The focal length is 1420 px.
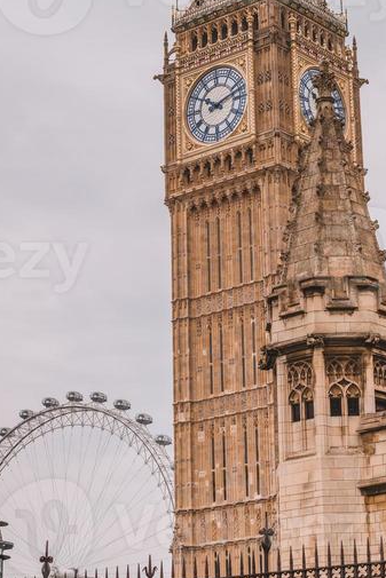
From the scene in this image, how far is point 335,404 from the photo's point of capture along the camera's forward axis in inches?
950

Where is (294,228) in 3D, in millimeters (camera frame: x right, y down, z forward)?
(1849, -1101, 25666)

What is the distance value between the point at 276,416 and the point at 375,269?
3.12 meters

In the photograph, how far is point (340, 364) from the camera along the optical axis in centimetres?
2424

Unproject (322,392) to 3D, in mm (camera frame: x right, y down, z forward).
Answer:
(2197, 1751, 24022)

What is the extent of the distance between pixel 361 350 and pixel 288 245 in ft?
8.66

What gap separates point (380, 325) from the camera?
24384mm

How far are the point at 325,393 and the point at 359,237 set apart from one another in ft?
9.88

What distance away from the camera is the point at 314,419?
78.5ft

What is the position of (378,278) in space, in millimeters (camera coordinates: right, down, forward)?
(3265, -180, 24843)

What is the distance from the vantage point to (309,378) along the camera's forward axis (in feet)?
79.6

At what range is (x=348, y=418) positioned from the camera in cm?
2401

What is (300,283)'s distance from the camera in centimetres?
2439

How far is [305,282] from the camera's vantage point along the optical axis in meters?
24.3

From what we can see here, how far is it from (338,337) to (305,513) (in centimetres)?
302

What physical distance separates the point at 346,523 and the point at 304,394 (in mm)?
2329

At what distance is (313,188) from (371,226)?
1264 mm

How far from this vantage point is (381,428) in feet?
77.6
